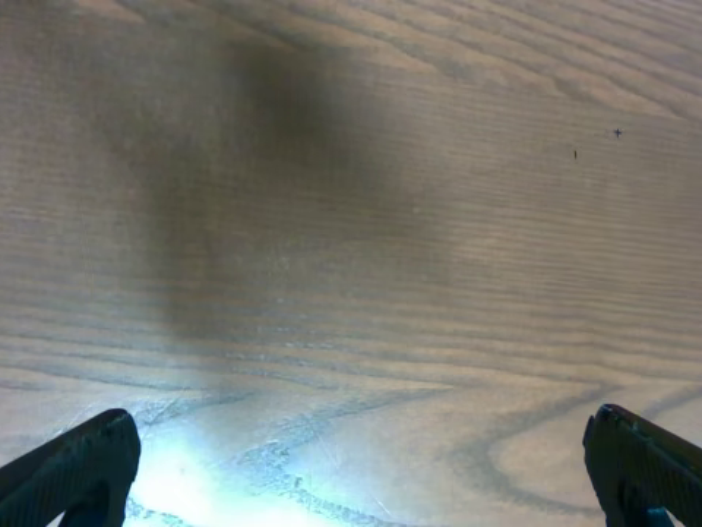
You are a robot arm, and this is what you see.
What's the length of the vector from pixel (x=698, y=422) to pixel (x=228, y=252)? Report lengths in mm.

315 mm

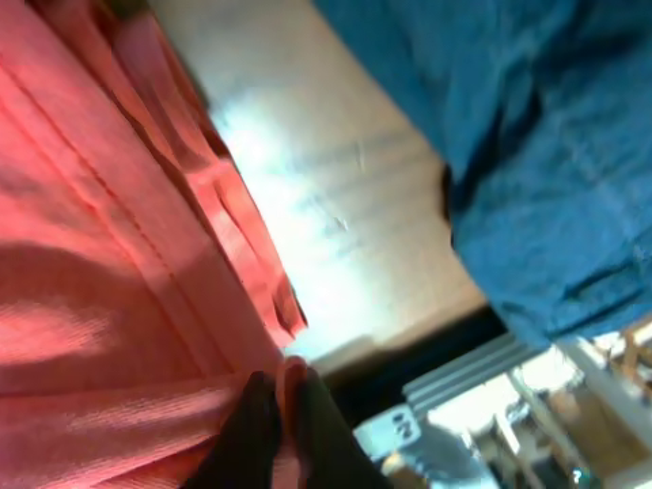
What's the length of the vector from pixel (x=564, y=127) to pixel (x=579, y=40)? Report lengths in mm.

24 mm

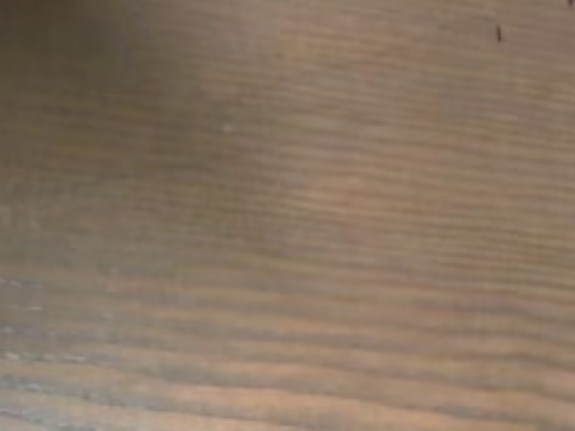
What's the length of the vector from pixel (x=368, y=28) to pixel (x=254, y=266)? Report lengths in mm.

96 mm

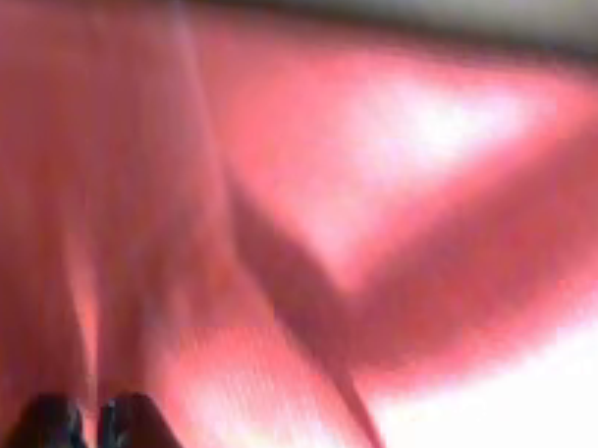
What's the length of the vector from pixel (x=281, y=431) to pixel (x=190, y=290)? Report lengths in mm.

17 mm

